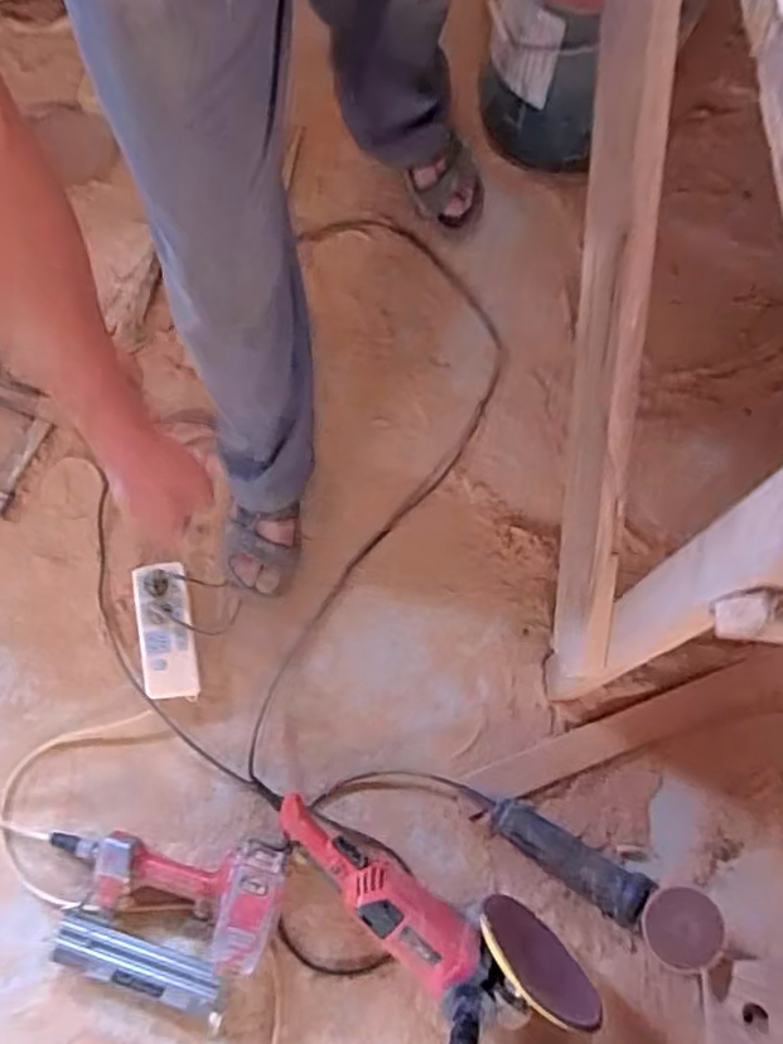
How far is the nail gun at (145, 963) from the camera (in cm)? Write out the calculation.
Edges: (54, 932), (272, 932)
Actual span ≈ 28.2 cm
Span in pixels = 272 - 54 = 218 px
Focal length ≈ 730 px
Distance from the camera = focal length × actual span / span in pixels = 730 × 28.2 / 218 = 94.4 cm
